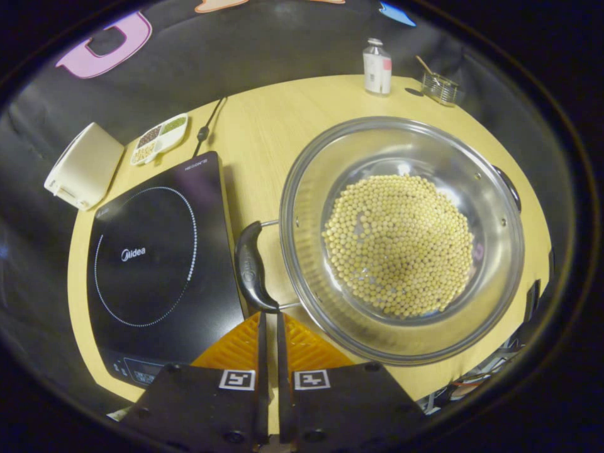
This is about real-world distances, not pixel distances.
Point (376, 365) and point (355, 347) sit about 7.2 centimetres from each other.
The camera is separated from point (255, 285) by 14.9 centimetres.
Taking depth into account, point (226, 250) and point (258, 270) are 4.3 centimetres apart.
Of point (376, 365) and point (144, 307), the camera is farther from point (144, 307).
Looking at point (355, 347) and point (393, 260), the one further back is point (393, 260).
In this image, the depth of point (226, 250) is roughly 17.5 centimetres.
